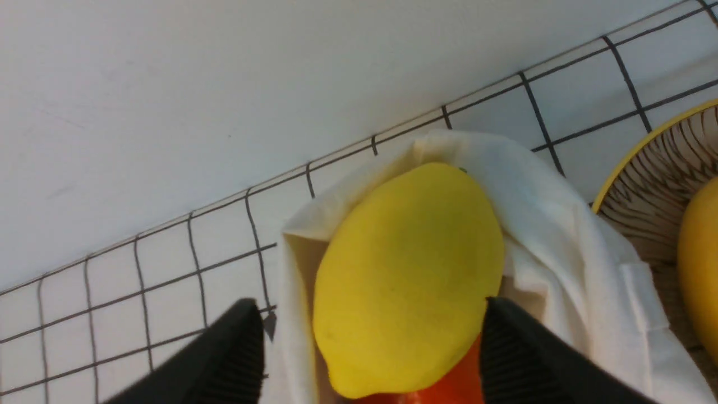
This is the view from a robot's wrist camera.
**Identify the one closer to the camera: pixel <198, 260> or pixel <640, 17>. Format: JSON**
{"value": "pixel <640, 17>"}

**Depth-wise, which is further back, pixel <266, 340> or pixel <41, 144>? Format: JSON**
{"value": "pixel <266, 340>"}

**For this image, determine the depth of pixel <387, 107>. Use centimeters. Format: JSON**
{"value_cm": 29.8}

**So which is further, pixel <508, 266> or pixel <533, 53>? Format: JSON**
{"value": "pixel <533, 53>"}

